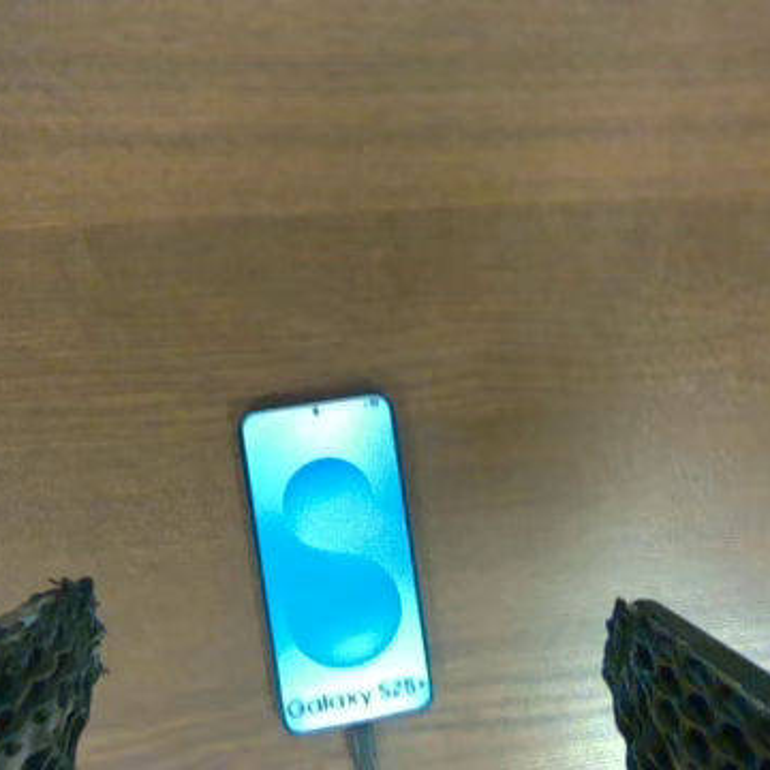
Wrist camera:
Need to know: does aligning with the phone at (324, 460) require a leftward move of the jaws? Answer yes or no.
yes
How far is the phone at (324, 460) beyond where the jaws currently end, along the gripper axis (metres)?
0.214
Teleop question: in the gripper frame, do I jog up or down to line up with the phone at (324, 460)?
down
